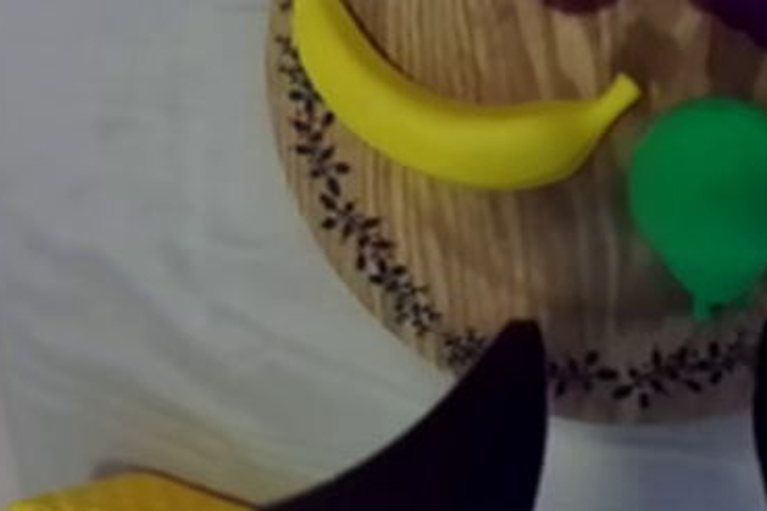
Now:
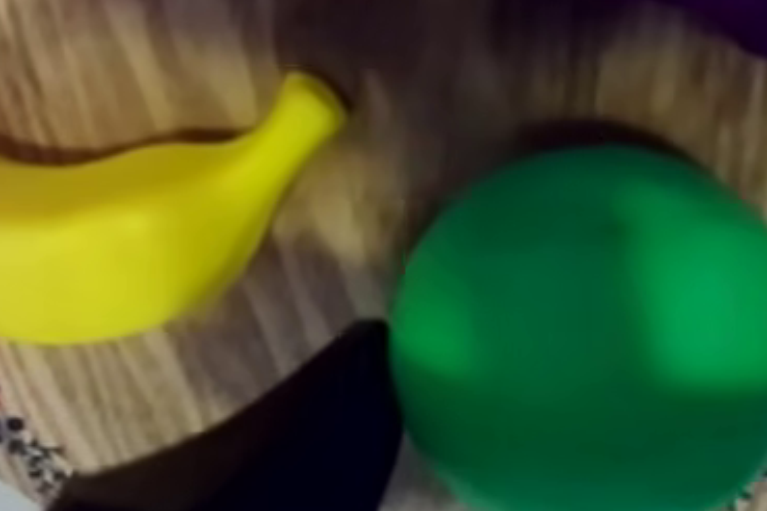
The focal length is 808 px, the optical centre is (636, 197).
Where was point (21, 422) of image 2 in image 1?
[404, 269]
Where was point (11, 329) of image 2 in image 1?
[457, 172]
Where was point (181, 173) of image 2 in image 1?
[561, 111]
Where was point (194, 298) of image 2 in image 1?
[556, 169]
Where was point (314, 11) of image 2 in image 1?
[626, 52]
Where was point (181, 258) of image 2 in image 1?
[556, 146]
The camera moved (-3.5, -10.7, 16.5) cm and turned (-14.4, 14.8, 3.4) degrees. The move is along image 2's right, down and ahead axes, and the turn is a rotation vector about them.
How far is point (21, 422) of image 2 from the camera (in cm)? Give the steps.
In image 1: (404, 269)
Lens distortion: too large to triangulate
Estimated depth ≈ 16.1 cm
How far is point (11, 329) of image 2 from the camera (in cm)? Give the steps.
In image 1: (457, 172)
Lens distortion: too large to triangulate
Estimated depth ≈ 12.0 cm
